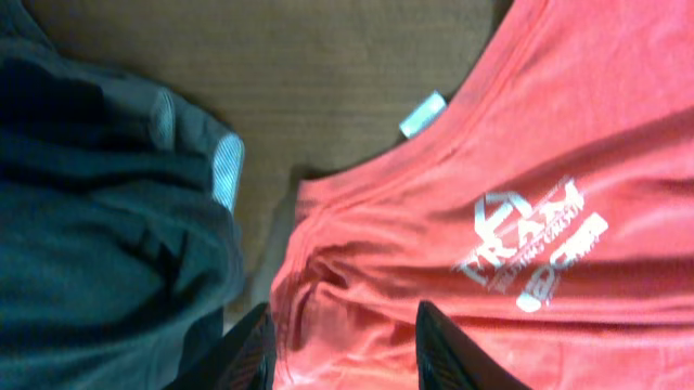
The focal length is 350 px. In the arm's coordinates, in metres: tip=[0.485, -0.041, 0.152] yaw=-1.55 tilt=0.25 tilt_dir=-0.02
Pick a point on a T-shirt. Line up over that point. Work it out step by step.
T-shirt: pixel (521, 129)
Spot straight below the gripper: (345, 198)
Gap right in the image: about 0.117 m
Gap up in the image: about 0.049 m
Image right, in the arm's axes = (cos(yaw), sin(yaw)) = (cos(-1.55), sin(-1.55)) = (0.021, -1.000)
Image up, in the arm's axes = (-sin(yaw), cos(yaw)) = (1.000, 0.021)
Move = gap right * image right + gap up * image up = 0.117 * (0.021, -1.000) + 0.049 * (1.000, 0.021) = (0.051, -0.116) m
Goal = tip + move = (0.485, -0.041) + (0.051, -0.116) = (0.536, -0.157) m
Distance to move = sqrt(0.051^2 + (-0.116)^2) = 0.127 m
Lined up already (within 0.02 m)? 0.127 >= 0.02, so no
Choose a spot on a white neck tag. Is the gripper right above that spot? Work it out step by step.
White neck tag: pixel (422, 114)
Spot straight below the gripper: (345, 198)
Gap right in the image: about 0.050 m
Gap up in the image: about 0.057 m
Image right, in the arm's axes = (cos(yaw), sin(yaw)) = (cos(-1.55), sin(-1.55)) = (0.021, -1.000)
Image up, in the arm's axes = (-sin(yaw), cos(yaw)) = (1.000, 0.021)
Move = gap right * image right + gap up * image up = 0.050 * (0.021, -1.000) + 0.057 * (1.000, 0.021) = (0.058, -0.049) m
Goal = tip + move = (0.485, -0.041) + (0.058, -0.049) = (0.543, -0.090) m
Distance to move = sqrt(0.058^2 + (-0.049)^2) = 0.076 m
Lined up (within 0.02 m)? 0.076 >= 0.02, so no
